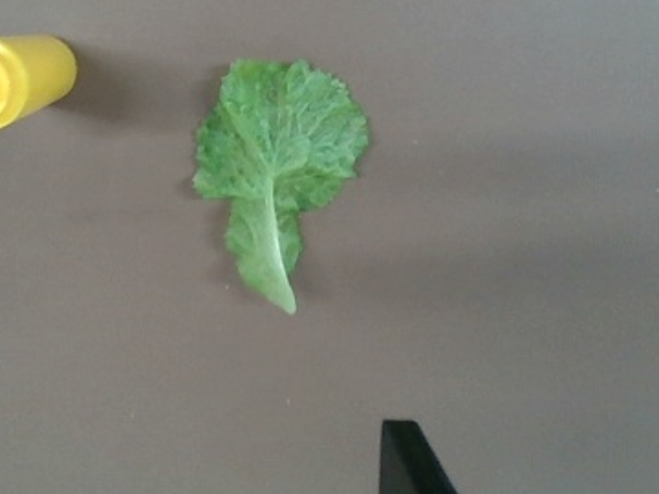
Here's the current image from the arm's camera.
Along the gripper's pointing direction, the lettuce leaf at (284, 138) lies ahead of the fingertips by 33cm.
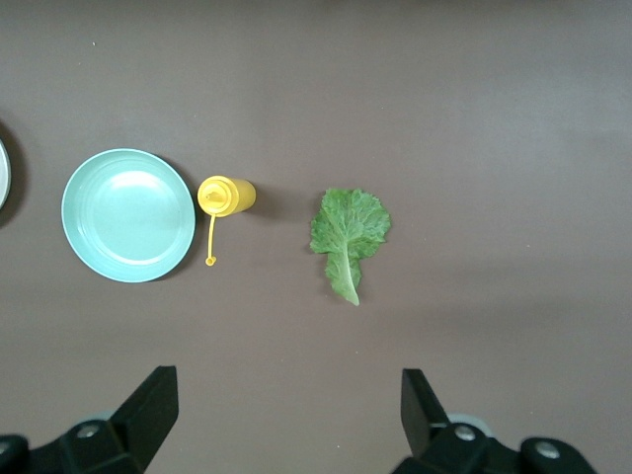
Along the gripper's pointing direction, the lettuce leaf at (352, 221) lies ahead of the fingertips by 41cm.
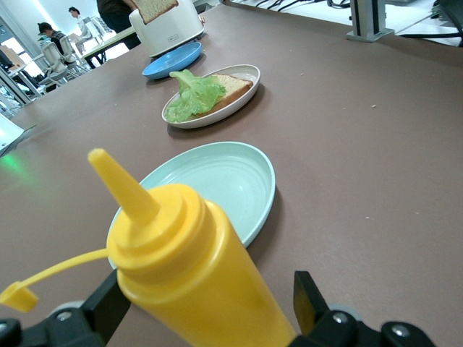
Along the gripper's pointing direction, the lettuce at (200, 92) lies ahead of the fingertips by 34cm.
